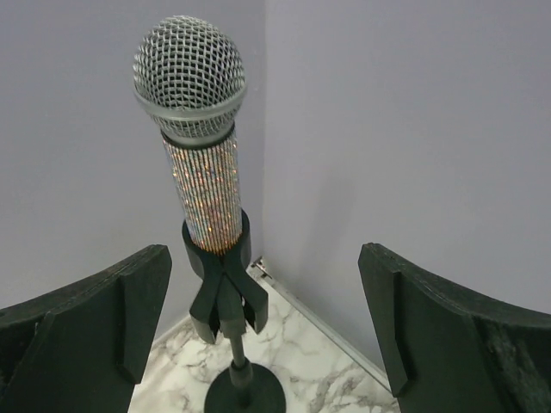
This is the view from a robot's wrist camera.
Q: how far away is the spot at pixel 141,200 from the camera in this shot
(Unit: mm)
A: approximately 371 mm
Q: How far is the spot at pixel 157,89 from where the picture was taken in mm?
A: approximately 138 mm
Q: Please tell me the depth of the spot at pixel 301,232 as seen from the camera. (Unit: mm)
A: approximately 522 mm
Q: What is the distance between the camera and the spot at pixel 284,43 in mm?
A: approximately 367 mm
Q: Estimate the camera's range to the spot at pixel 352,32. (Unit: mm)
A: approximately 308 mm
